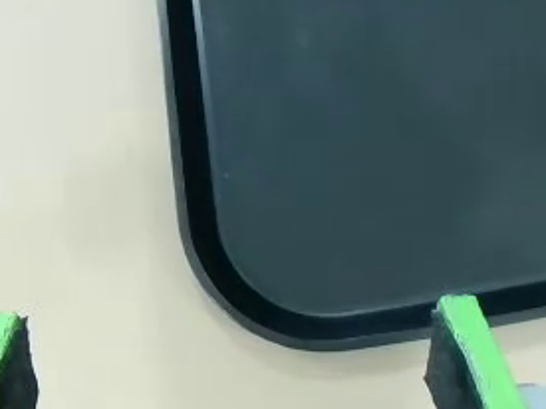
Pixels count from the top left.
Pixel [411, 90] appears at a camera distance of 30 cm.
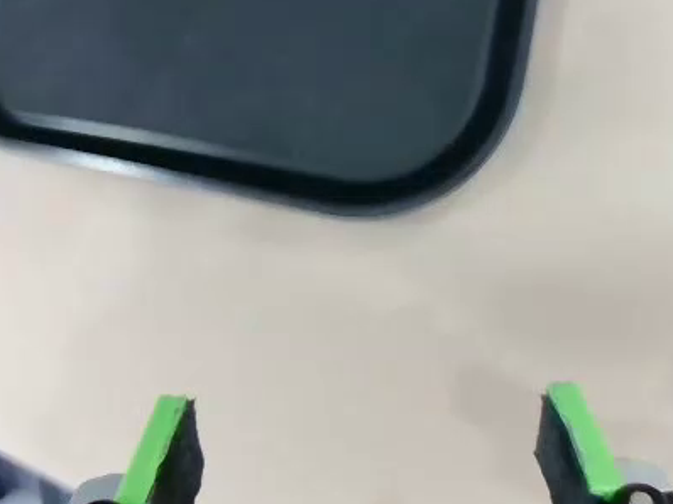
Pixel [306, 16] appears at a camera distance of 22 cm.
